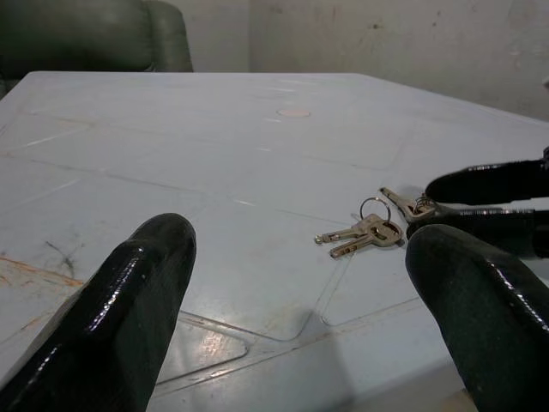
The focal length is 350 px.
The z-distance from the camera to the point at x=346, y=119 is 49 cm.
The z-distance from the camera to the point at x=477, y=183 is 25 cm.
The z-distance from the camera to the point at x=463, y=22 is 81 cm.
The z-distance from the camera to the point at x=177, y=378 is 14 cm.
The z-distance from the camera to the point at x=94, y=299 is 6 cm.
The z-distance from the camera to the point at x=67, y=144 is 35 cm.
